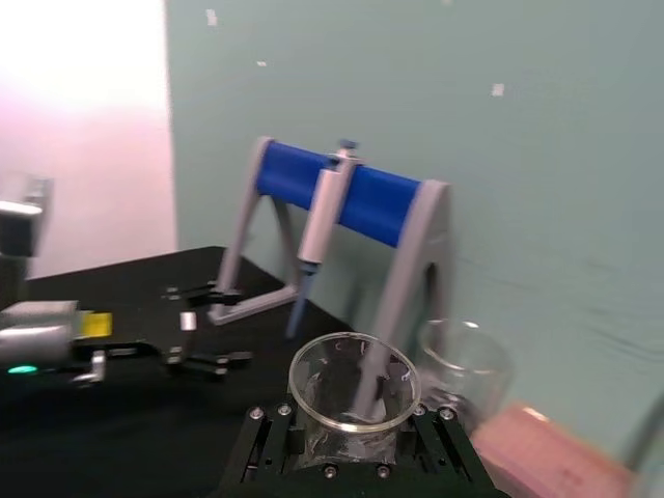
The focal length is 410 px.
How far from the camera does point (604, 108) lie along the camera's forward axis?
0.341 meters

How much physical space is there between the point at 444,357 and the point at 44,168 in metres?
0.901

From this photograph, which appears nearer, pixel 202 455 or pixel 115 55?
pixel 202 455

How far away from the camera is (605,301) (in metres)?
0.368

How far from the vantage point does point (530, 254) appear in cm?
41.0

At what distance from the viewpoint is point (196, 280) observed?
72.6 cm

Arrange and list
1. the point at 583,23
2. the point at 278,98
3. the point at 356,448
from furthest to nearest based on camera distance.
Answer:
the point at 278,98
the point at 583,23
the point at 356,448

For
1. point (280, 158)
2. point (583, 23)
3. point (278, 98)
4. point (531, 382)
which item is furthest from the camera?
point (278, 98)

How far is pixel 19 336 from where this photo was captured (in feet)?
1.032

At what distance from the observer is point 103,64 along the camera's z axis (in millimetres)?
875

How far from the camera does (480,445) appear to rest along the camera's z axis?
0.382 m

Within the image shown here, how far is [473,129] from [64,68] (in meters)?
0.843

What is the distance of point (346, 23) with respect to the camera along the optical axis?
1.758 feet

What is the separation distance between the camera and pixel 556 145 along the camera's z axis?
1.225 feet

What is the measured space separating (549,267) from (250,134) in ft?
1.825

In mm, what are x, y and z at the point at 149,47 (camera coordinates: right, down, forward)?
(-408, -459, 920)

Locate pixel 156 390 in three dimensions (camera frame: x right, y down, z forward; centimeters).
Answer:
(-19.9, 16.3, 46.7)

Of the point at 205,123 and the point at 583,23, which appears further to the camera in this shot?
the point at 205,123

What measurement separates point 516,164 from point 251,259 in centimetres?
55.7

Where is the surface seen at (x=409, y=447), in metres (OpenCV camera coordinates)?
(0.028, 0.069, 0.141)

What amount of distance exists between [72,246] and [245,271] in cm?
48.7

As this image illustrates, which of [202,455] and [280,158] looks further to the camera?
[280,158]

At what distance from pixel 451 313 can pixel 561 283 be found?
13.6 cm
